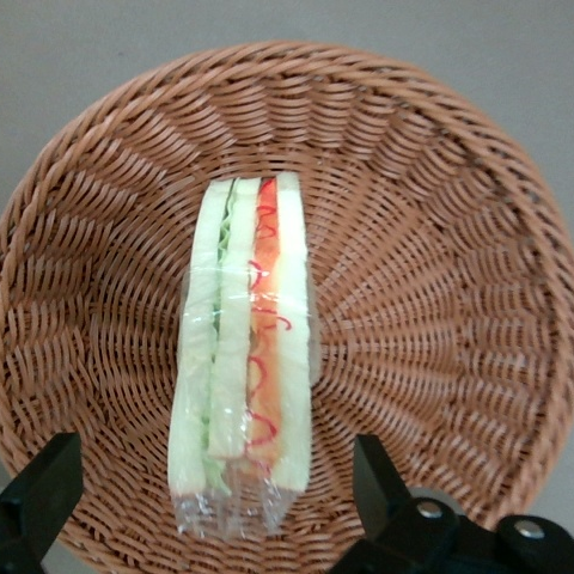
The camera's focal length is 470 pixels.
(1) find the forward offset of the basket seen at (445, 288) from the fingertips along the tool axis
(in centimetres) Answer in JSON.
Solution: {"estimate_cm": 10.1}
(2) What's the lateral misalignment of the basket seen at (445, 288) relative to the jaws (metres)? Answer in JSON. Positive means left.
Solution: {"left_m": -0.118}
